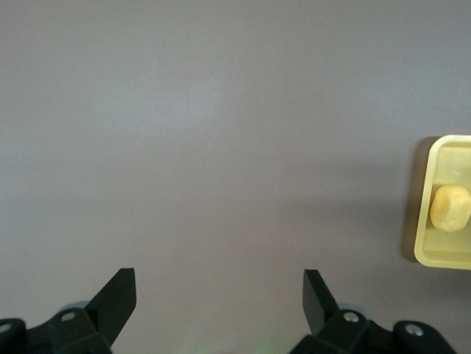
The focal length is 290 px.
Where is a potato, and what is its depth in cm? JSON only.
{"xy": [449, 207], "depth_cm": 53.8}
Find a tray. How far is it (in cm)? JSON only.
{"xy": [423, 222], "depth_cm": 56.7}
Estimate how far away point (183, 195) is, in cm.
63.2
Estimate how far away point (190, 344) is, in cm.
69.5
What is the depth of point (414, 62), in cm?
53.5
